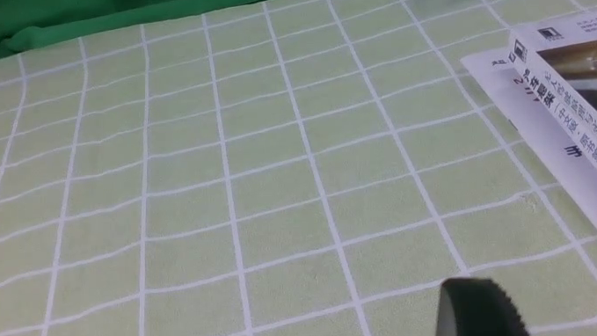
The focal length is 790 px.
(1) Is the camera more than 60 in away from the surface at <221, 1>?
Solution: No.
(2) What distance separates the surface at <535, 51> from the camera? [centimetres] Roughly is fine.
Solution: 44
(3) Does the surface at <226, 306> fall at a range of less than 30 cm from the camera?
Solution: No.
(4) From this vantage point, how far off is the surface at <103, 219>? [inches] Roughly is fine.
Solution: 18
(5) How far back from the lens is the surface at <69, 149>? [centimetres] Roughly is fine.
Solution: 52
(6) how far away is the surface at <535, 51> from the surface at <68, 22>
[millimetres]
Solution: 406
